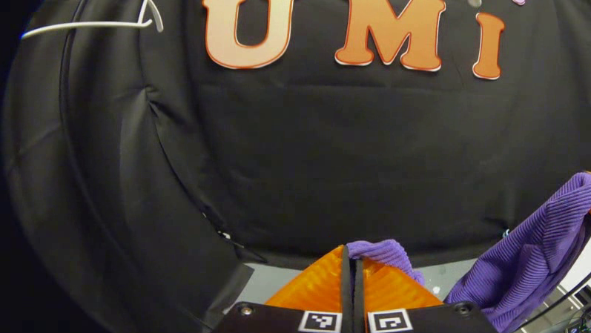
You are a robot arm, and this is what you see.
Prompt: Can you tell how far pixel 334,286 is from the camera in millimetres? Reply in plain English.
Response: It's 101 mm away.

Prompt: Can you tell how far pixel 358,261 is from the camera in millimetres? Reply in plain English.
Response: It's 121 mm away.

Prompt: Can you tell how far pixel 291,118 is from the camera in millimetres? Reply in plain English.
Response: It's 718 mm away.

